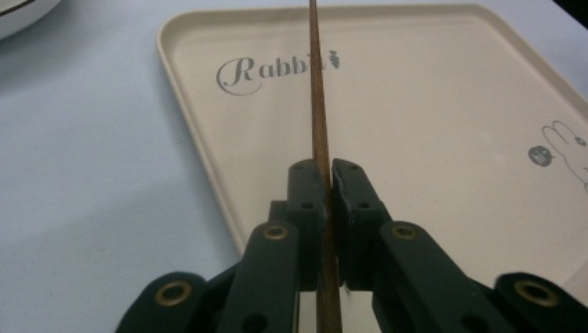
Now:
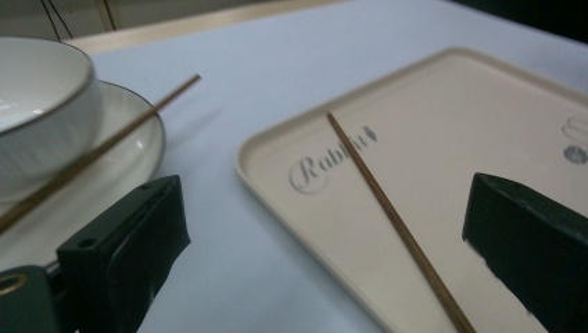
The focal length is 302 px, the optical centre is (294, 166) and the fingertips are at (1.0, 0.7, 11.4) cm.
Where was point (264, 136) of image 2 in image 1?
[207, 18]
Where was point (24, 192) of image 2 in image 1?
out of view
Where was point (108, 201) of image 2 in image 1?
out of view
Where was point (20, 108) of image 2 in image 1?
out of view
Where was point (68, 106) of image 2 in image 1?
out of view
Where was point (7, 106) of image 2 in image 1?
out of view
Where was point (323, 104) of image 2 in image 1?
[294, 9]
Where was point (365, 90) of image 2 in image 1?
[351, 14]
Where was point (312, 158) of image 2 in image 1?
[255, 61]
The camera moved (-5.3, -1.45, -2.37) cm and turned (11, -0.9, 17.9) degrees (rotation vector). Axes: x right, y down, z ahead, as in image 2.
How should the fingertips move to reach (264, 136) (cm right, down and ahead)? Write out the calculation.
In image 1: (207, 18)
Lens distortion: small
Without the rotation = (207, 18) rotated by (-11, 0.9, -17.9) degrees = (187, 114)
Disparity in x = 187 − 264 = -77 px
Pixels from centre = 187 − 294 = -107 px
Depth = (focal length × move right − pixels from centre × move ahead) / disparity = (302 × (-5.3) − (-107) × (-2.37)) / (-77) = (-1600.6 − 253.59) / (-77) = -1854.19 / (-77) = 24.1 cm
Right of the camera = (x − centre x) × depth / focal length = (264 − 294) × 24.1 / 302 = -2.4 cm
Down from the camera = (y − centre y) × depth / focal length = (136 − 166) × 24.1 / 302 = -2.4 cm
Offset = (right, down, depth) − fingertips = (-2.4, -2.4, 24.1) − (1.0, 0.7, 11.4) = (-3.4, -3.1, 12.7) cm
Would the fingertips close on that exact spot? no
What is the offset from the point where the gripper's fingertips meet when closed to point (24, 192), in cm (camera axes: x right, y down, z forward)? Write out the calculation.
In image 1: out of view, so can't triangulate
Depth ≈ 15.7 cm
Right of the camera ≈ -14.2 cm
Down from the camera ≈ 1.3 cm
Offset = (right, down, depth) − fingertips = (-14.2, 1.3, 15.7) − (1.0, 0.7, 11.4) = (-15.2, 0.6, 4.3) cm
Would the fingertips close on that exact spot? no
